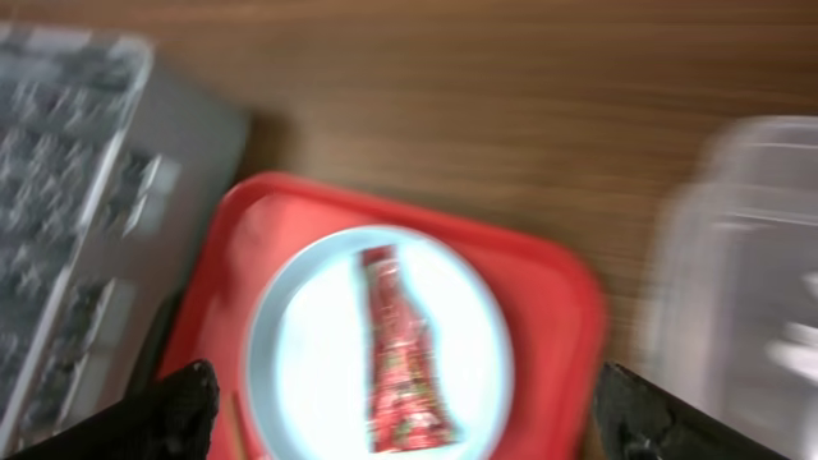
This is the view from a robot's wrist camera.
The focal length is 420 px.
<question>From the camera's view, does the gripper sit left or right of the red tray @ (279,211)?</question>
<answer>right</answer>
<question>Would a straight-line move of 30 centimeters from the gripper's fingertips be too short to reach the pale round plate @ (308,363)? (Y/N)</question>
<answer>N</answer>
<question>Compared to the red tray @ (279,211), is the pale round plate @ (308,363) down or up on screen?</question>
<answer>down</answer>
